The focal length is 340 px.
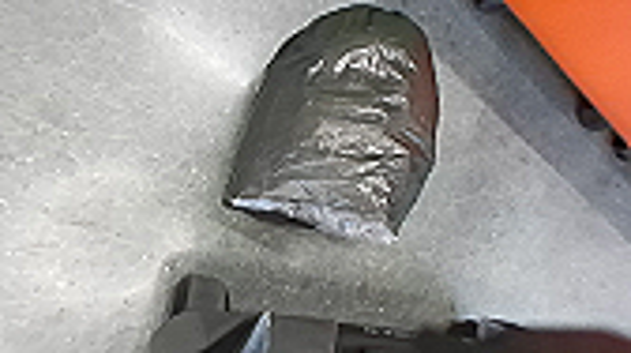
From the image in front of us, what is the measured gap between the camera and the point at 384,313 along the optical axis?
2.285 feet

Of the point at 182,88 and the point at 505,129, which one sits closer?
the point at 182,88

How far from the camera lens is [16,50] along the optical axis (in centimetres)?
47.0

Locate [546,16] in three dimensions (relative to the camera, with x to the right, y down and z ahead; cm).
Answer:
(44.1, -30.5, 64.9)

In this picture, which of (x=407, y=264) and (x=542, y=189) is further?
(x=542, y=189)

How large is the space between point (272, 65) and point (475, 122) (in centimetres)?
53.7

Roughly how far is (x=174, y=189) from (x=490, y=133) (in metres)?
0.711

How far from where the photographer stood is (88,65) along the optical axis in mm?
503

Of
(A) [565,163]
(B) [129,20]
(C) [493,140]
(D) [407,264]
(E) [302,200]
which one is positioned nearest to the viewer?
(E) [302,200]

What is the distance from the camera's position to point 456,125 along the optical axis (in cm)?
77.4

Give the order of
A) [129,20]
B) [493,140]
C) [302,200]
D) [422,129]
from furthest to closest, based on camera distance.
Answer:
[493,140]
[129,20]
[422,129]
[302,200]

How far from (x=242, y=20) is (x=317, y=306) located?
0.530m

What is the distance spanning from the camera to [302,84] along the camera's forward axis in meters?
0.436

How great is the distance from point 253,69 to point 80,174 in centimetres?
31.6

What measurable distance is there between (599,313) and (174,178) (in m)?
1.223

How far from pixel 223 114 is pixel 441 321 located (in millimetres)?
644

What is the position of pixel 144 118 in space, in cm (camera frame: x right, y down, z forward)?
(-26.7, -9.1, 53.3)

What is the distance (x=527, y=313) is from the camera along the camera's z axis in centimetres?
88.1

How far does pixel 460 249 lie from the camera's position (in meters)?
0.783

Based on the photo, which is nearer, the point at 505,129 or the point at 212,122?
the point at 212,122

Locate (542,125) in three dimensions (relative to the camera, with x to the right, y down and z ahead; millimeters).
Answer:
(596, -134, 893)

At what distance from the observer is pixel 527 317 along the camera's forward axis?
0.882m

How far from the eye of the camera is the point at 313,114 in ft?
1.371
